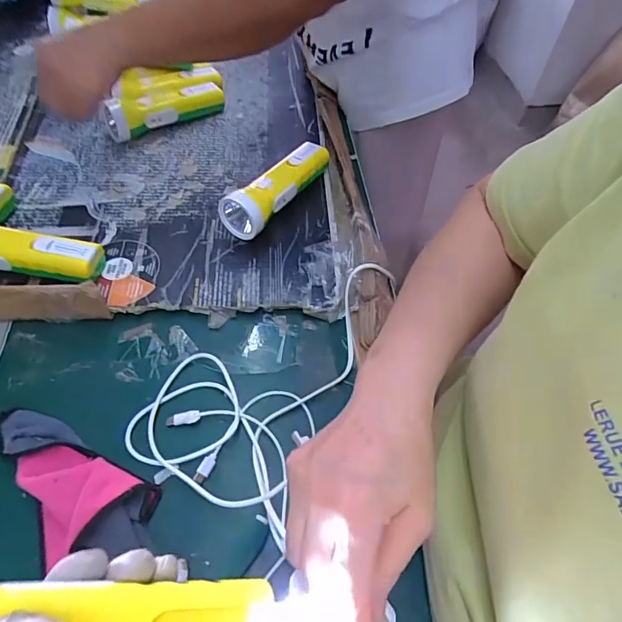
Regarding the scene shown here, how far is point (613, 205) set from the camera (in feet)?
0.740

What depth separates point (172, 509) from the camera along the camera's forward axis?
0.351m

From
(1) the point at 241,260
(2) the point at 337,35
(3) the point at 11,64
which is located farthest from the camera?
(3) the point at 11,64

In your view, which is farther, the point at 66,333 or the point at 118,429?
the point at 66,333

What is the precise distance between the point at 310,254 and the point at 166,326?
0.172 metres

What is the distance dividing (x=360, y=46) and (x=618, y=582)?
61.5cm

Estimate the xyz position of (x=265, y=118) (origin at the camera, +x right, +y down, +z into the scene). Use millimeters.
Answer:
(-66, -279, 641)

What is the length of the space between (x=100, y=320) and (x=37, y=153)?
0.299 metres

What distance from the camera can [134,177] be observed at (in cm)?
57.1

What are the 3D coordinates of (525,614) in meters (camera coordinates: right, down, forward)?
(0.103, 0.146, 0.212)

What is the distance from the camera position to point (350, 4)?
0.515m

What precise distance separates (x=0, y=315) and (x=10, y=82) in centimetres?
45.4

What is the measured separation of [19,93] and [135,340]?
0.483 metres

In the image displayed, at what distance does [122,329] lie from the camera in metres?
0.441

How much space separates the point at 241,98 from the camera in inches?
27.06

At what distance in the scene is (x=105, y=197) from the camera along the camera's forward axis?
0.546 m

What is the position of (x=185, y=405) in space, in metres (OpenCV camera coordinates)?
(-0.113, 0.085, 0.398)

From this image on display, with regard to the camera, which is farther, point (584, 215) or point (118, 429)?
point (118, 429)

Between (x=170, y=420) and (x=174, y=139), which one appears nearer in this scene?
(x=170, y=420)

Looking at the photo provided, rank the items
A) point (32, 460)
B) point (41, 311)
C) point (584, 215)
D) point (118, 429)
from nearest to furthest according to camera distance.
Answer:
point (584, 215) → point (32, 460) → point (118, 429) → point (41, 311)

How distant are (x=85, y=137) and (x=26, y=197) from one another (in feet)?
0.416

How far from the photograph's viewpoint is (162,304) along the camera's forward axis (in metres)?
0.451

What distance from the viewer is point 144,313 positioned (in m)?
0.449
